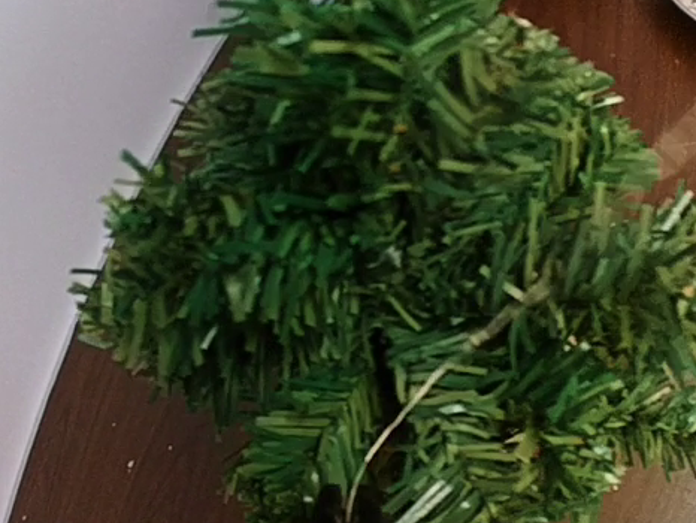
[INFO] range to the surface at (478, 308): 5.0 inches
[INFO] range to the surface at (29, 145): 18.2 inches
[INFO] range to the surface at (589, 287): 3.9 inches
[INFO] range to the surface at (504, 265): 4.6 inches
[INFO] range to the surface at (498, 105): 4.0 inches
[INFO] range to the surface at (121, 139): 22.1 inches
